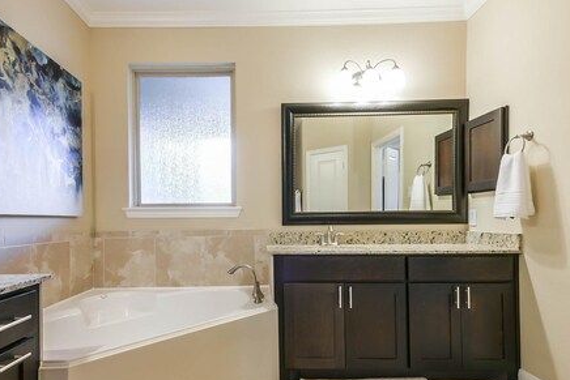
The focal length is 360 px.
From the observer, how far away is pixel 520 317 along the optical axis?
223cm

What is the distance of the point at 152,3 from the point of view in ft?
8.36

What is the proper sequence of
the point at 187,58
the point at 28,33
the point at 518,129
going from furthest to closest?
1. the point at 187,58
2. the point at 518,129
3. the point at 28,33

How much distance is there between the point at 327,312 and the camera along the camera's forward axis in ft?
7.20

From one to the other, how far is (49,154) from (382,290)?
2159 millimetres

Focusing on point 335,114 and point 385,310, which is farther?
point 335,114

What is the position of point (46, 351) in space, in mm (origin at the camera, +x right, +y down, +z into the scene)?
(-965, 657, 1325)

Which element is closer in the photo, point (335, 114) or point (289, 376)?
point (289, 376)

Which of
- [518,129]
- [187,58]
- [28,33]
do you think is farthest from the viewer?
[187,58]

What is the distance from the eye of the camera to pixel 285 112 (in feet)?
8.91

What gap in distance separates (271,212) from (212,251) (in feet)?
1.76

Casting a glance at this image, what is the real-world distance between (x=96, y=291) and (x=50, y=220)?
26.9 inches

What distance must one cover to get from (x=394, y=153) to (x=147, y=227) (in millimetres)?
1948

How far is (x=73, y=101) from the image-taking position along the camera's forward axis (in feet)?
7.60

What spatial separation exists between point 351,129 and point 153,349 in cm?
203

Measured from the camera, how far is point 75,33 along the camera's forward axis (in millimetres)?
2439

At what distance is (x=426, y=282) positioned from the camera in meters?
2.25

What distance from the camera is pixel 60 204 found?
82.6 inches

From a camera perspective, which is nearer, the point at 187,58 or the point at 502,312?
the point at 502,312

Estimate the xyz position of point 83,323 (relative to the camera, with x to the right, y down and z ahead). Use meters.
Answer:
(-1.22, 0.81, 2.00)

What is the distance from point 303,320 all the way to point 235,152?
4.33 feet

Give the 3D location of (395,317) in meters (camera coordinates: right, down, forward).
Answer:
(0.68, 0.80, 2.21)

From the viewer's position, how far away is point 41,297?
1.20 m
